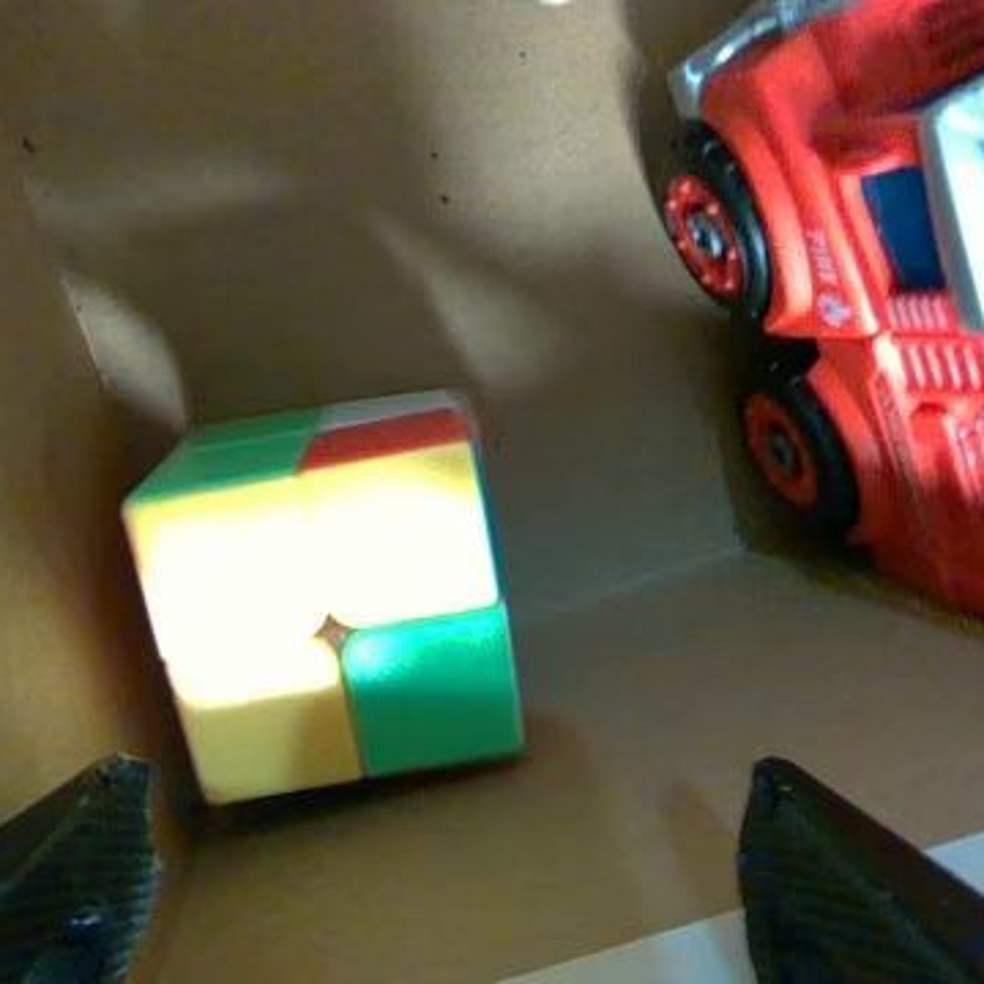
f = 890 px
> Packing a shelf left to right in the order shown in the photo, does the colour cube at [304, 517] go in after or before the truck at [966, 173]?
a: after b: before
b
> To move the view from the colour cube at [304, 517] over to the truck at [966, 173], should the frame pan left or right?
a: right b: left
a
